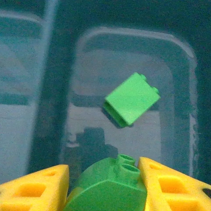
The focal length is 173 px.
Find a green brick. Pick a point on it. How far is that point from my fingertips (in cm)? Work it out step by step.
Where the fingertips would meet: at (98, 171), depth ≈ 9.3 cm
Green brick: at (106, 189), depth ≈ 6.6 cm
Ahead = object depth - fingertip depth = 6.6 - 9.3 = -2.7 cm
Right of the fingertips ≈ 0.3 cm
Down from the fingertips ≈ -0.3 cm
Straight-line distance = sqrt(ahead^2 + right^2 + down^2) = sqrt((-2.7)^2 + 0.3^2 + (-0.3)^2) = 2.7 cm
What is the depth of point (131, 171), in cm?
7.0
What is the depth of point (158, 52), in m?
0.197
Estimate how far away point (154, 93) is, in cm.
15.5
